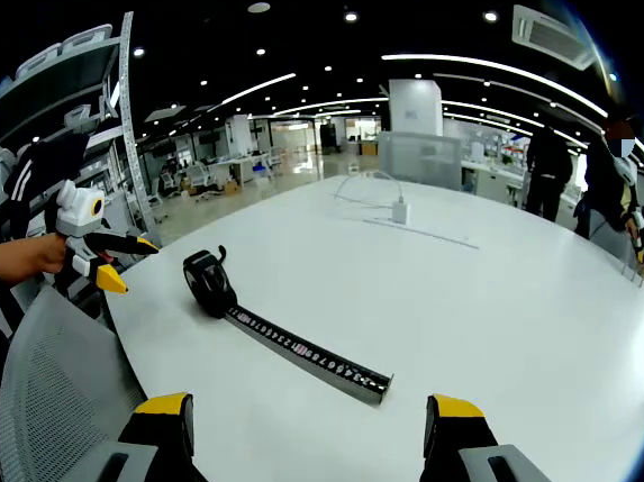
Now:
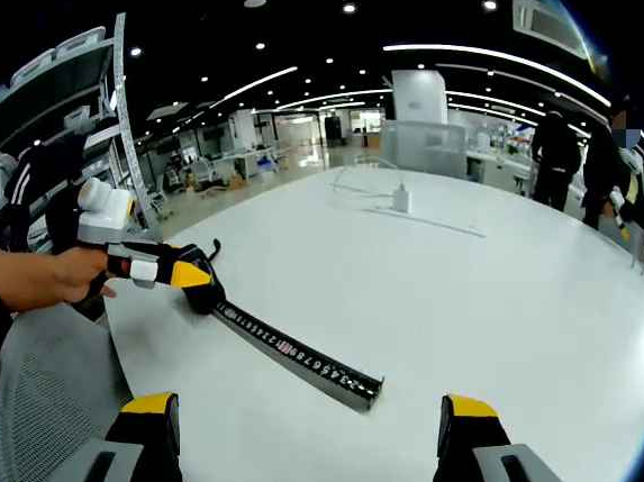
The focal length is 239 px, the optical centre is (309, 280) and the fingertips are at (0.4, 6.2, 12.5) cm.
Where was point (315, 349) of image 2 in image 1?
[328, 351]
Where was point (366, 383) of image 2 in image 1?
[377, 380]
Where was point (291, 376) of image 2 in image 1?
[306, 375]
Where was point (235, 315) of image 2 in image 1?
[248, 319]
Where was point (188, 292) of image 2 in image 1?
[199, 297]
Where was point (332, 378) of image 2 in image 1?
[346, 376]
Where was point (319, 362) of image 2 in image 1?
[334, 362]
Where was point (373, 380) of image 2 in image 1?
[383, 377]
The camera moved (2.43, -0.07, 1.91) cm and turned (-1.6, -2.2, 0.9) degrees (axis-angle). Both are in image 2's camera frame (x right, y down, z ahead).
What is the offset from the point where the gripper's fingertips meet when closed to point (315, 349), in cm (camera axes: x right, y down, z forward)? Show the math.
Same point in image 1: (328, 351)
Lens distortion: small
Corrected for the turn = (328, 351) rotated by (1.6, 2.2, -0.9) degrees = (338, 344)
Parallax in x = 338 - 315 = 23 px
Pixels from centre = 338 - 309 = 29 px
Depth = (focal length · move right - pixels from centre · move ahead) / parallax = (239 · 2.43 - 29 · 1.91) / 23 = (580.77 - 55.39) / 23 = 525.38 / 23 = 22.8 cm
Right of the camera ≈ 0.6 cm
Down from the camera ≈ 6.9 cm
From the fingertips = (right, down, depth) - fingertips = (0.6, 6.9, 22.8) - (0.4, 6.2, 12.5) = (0.2, 0.7, 10.3) cm
If I closed now, would that point be between the fingertips? no
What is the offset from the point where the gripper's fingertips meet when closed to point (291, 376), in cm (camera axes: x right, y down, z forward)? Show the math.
Same point in image 1: (306, 375)
Lens distortion: small
Corrected for the turn = (306, 375) rotated by (1.6, 2.2, -0.9) degrees = (317, 367)
Parallax in x = 317 - 291 = 26 px
Pixels from centre = 317 - 309 = 8 px
Depth = (focal length · move right - pixels from centre · move ahead) / parallax = (239 · 2.43 - 8 · 1.91) / 26 = (580.77 - 15.28) / 26 = 565.49 / 26 = 21.7 cm
Right of the camera ≈ -1.7 cm
Down from the camera ≈ 9.4 cm
From the fingertips = (right, down, depth) - fingertips = (-1.7, 9.4, 21.7) - (0.4, 6.2, 12.5) = (-2.1, 3.2, 9.2) cm
If I closed now, would that point be between the fingertips? no
